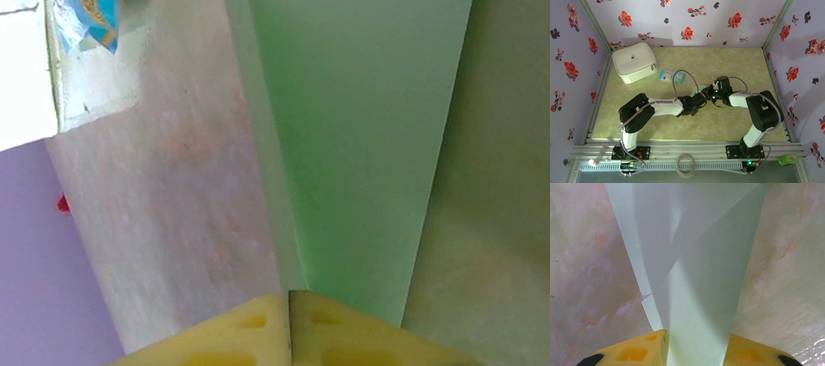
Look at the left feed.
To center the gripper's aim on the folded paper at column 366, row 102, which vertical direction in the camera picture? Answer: up
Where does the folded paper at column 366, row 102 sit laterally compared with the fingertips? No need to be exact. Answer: right 17 millimetres
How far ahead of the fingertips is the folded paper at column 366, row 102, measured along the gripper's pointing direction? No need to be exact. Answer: 32 millimetres
